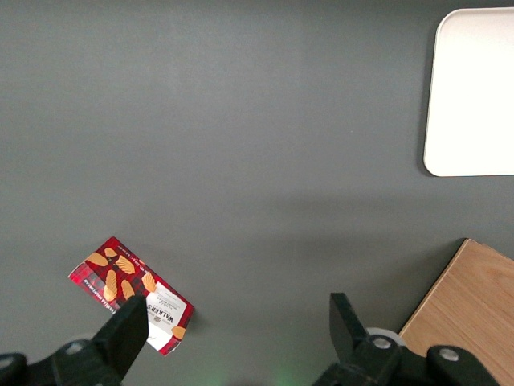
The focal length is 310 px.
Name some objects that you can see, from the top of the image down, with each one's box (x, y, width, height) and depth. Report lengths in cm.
1. white tray: [424, 7, 90, 169], 52.7 cm
2. red cookie box: [69, 237, 125, 118], 53.1 cm

